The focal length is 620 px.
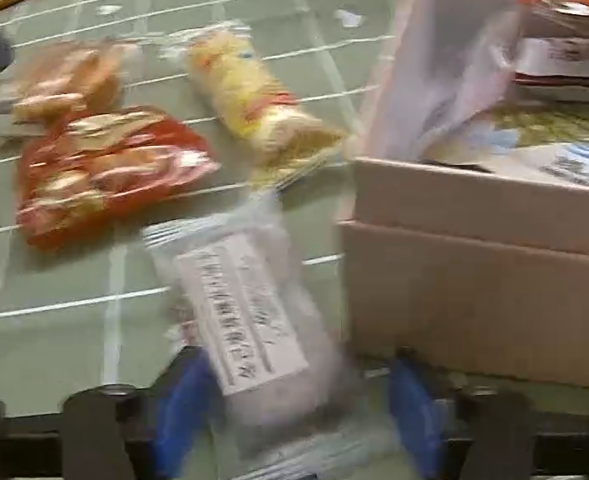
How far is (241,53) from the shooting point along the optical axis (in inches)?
10.63

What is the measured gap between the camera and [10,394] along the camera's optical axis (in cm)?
17.5

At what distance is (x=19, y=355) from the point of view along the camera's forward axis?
18.7 cm

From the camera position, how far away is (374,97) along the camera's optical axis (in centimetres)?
14.7

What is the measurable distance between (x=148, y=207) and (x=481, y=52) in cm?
14.6

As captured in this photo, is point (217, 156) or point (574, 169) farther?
point (217, 156)

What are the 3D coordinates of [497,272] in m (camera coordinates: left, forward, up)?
(-0.045, 0.134, -0.007)

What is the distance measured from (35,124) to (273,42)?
0.133 metres

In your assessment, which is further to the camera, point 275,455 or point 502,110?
point 502,110

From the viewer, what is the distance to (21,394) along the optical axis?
0.576 feet

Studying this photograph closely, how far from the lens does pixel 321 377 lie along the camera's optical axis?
0.538ft

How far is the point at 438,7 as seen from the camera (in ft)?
0.896

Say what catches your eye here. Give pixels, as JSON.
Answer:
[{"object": "clear-wrapped grey snack bar", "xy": [269, 336]}]

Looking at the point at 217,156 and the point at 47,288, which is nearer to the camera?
the point at 47,288

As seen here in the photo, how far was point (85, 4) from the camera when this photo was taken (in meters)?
0.405

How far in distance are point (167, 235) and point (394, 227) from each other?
0.109m

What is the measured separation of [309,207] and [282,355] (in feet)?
0.237

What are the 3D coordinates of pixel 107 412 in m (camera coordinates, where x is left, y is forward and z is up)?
(0.029, 0.090, -0.027)
